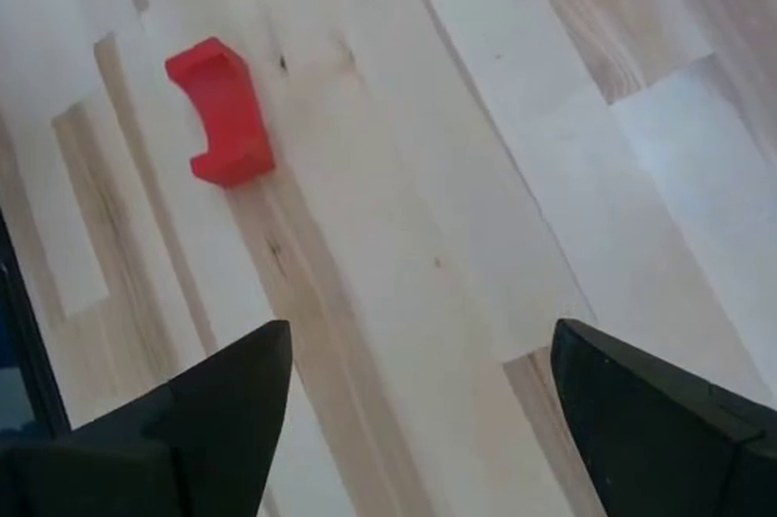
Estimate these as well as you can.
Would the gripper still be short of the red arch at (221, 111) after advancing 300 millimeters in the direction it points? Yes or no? no
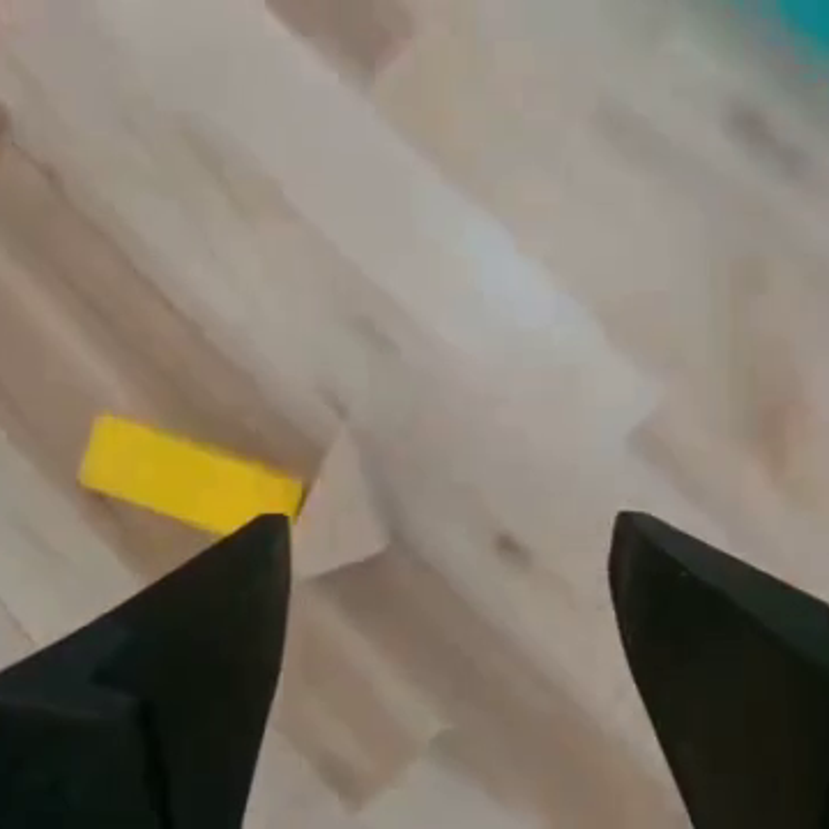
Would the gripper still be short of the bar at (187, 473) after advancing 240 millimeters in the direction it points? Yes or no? no
